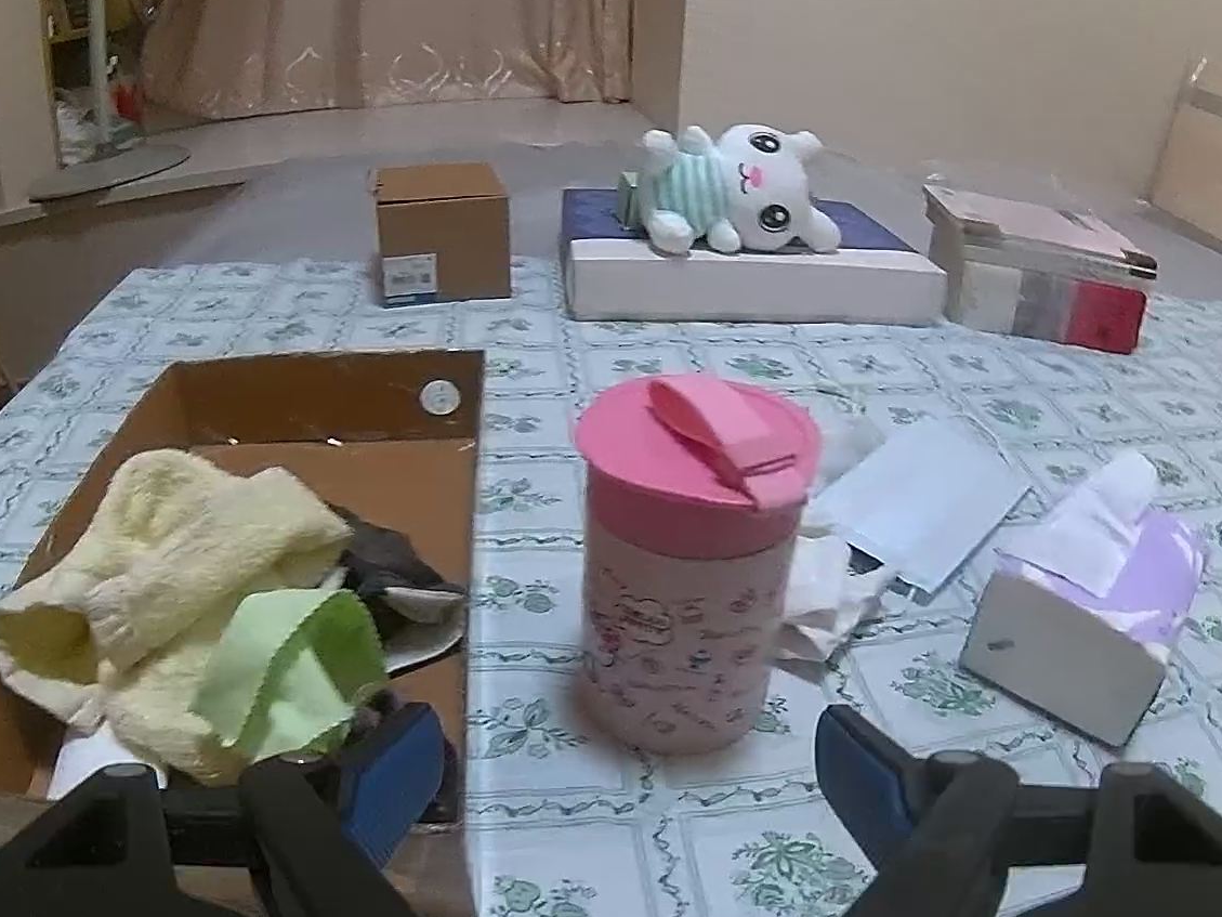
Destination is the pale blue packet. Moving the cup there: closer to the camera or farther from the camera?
Farther
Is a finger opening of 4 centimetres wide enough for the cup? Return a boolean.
False
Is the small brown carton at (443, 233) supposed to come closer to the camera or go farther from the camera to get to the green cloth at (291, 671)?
Closer
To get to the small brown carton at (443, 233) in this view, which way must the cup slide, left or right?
Left
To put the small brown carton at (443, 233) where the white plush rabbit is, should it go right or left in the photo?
Right
